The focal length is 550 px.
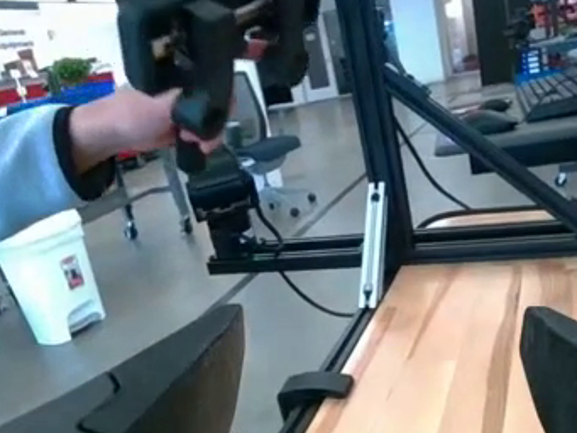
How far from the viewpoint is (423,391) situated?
1.375 ft

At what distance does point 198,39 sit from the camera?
0.340 meters

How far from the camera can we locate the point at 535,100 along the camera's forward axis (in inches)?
40.85

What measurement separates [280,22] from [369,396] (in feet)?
0.951

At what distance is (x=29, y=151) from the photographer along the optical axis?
16.73 inches

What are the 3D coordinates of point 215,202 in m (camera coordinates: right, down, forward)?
(-0.097, -0.019, 0.763)

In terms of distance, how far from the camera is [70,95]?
353.0cm

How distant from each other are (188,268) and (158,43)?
128.71 inches

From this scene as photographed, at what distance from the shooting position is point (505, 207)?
727 mm

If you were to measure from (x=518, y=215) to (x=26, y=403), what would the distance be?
7.435 feet

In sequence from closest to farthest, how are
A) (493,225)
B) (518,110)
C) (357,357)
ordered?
(357,357) → (493,225) → (518,110)

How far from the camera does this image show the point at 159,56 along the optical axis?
1.146ft

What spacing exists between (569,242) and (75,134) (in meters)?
0.496

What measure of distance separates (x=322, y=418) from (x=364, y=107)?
0.350m

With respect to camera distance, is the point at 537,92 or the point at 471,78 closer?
the point at 537,92

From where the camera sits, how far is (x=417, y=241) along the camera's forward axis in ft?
2.259

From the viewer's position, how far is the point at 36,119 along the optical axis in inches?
16.87

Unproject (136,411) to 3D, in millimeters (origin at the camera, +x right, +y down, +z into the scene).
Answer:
(-17, 23, 64)

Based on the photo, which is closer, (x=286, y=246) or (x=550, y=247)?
(x=550, y=247)

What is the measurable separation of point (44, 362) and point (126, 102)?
8.511ft

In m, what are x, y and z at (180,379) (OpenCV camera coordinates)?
(-0.014, 0.022, 0.074)

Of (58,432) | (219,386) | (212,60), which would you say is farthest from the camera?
(212,60)

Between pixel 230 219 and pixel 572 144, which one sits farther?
pixel 572 144
